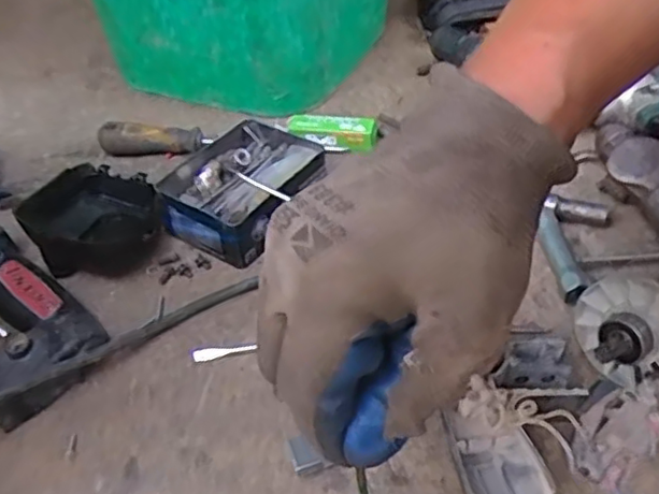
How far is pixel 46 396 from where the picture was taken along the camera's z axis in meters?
0.483

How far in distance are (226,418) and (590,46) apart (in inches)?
13.10

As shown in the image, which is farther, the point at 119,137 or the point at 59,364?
the point at 119,137

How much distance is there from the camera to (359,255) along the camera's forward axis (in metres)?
0.204

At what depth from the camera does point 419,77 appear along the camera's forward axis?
770 mm

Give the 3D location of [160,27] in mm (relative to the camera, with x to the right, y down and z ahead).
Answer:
(-174, -227, 715)

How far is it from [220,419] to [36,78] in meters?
0.572

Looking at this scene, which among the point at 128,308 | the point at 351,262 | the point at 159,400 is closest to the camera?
the point at 351,262

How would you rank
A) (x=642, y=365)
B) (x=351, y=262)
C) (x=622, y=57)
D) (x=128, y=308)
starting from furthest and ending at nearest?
(x=128, y=308) > (x=642, y=365) > (x=622, y=57) > (x=351, y=262)

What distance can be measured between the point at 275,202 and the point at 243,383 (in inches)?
6.02

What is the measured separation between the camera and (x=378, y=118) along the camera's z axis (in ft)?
2.310

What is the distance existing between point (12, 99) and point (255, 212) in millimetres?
440

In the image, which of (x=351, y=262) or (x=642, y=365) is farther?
(x=642, y=365)

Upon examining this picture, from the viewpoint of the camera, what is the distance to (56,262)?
0.567 metres

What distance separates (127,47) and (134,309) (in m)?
0.335

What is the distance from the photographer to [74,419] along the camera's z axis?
1.574ft

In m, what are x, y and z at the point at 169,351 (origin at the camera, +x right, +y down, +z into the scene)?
(-0.119, 0.078, 0.515)

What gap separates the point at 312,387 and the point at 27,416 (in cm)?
34.2

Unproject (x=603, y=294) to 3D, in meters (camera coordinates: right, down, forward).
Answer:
(0.180, 0.031, 0.463)

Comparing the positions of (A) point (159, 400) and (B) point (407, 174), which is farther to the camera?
(A) point (159, 400)

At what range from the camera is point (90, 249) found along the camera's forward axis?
0.559m

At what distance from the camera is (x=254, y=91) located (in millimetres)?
700

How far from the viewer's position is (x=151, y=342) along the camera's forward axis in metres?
0.519
